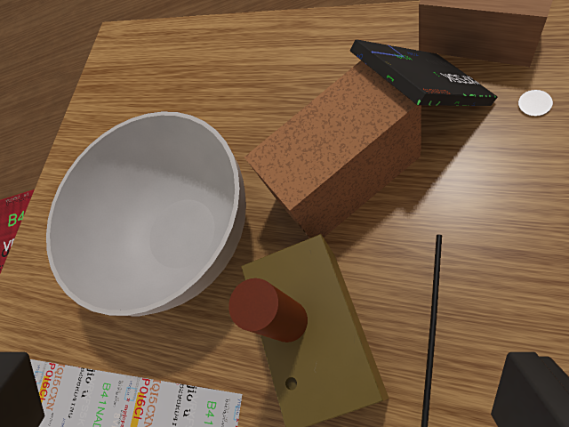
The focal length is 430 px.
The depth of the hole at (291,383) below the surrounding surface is 4 millimetres.
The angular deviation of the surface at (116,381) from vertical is 90 degrees.
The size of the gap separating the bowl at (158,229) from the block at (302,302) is 11 millimetres.
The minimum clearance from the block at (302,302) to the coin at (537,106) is 162 millimetres.
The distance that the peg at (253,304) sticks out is 57 millimetres.
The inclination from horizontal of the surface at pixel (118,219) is 50 degrees.
